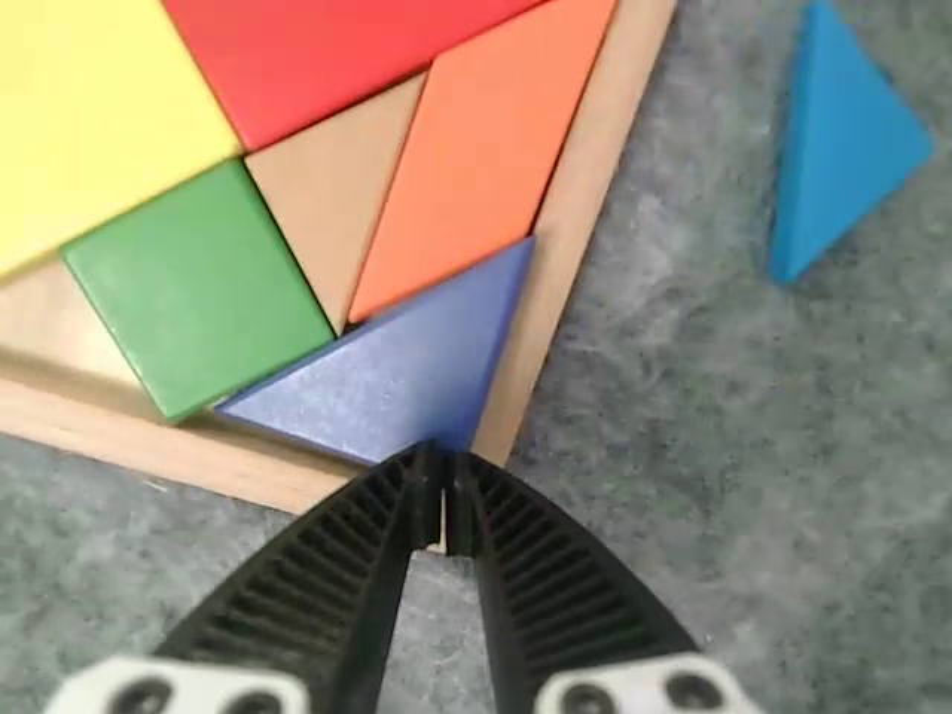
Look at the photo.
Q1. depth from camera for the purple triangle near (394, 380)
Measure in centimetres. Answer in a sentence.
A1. The range from the camera to the purple triangle near (394, 380) is 12.4 cm.

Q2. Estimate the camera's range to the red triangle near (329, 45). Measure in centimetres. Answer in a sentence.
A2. Relative to the camera, the red triangle near (329, 45) sits at a depth of 11.2 cm.

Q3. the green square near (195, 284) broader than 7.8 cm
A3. no

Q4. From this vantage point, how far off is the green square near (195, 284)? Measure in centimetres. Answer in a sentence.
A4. The depth of the green square near (195, 284) is 12.0 cm.

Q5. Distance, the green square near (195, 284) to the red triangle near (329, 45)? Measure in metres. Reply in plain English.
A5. Straight-line distance, the green square near (195, 284) to the red triangle near (329, 45): 0.047 m.

